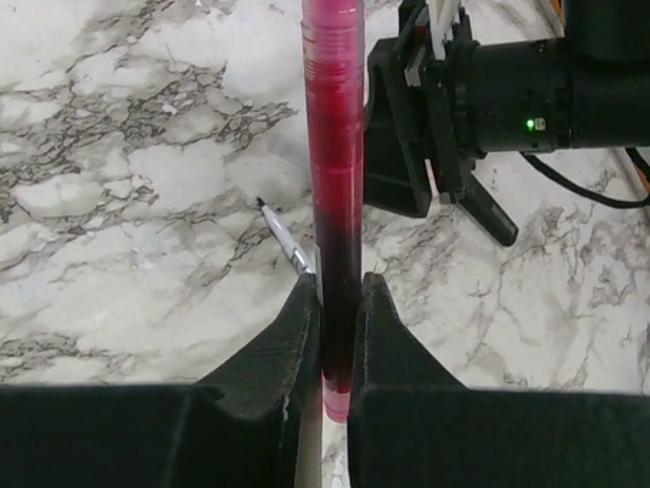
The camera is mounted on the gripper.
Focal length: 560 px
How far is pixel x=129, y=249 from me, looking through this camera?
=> ~30.8 cm.
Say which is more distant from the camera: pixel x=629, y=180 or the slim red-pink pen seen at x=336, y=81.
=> Pixel x=629, y=180.
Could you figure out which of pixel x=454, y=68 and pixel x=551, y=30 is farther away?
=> Pixel x=551, y=30.
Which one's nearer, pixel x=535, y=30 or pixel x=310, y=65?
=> Pixel x=310, y=65.
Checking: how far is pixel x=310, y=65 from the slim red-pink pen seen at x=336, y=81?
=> ~0.5 cm.
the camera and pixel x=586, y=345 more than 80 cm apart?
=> No.
